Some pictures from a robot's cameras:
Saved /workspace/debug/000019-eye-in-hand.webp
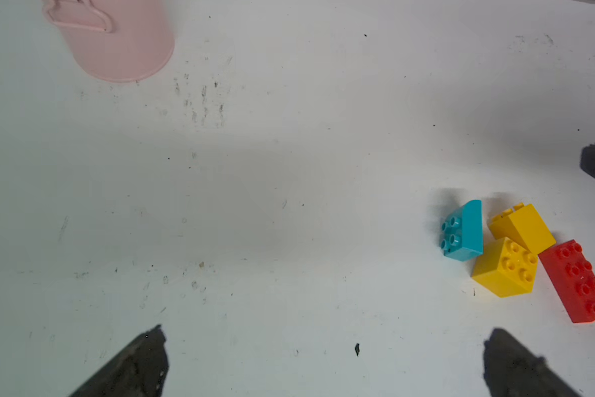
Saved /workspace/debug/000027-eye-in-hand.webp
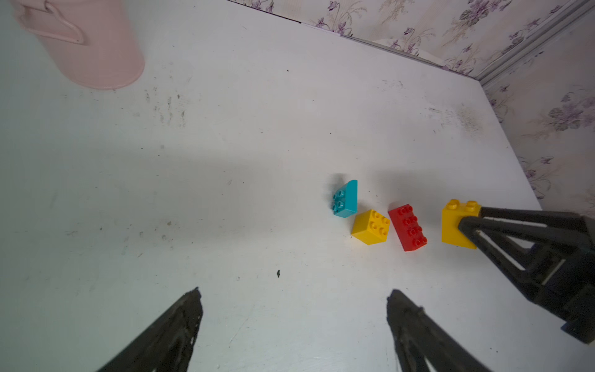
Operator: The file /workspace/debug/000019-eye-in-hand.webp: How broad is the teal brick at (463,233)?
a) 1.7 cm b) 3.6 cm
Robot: b
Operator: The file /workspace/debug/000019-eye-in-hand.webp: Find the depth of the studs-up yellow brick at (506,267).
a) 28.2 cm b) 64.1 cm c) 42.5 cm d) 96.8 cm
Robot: a
